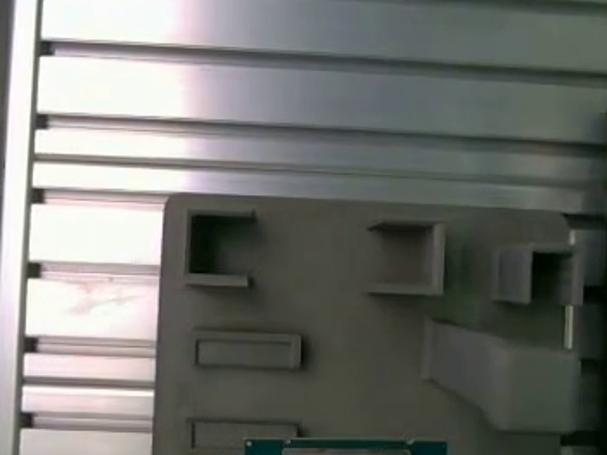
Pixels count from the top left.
depth reading for the tabletop at x=272, y=78 - 15 in
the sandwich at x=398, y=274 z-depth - sandwich not found
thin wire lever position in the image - no thin wire lever in this image
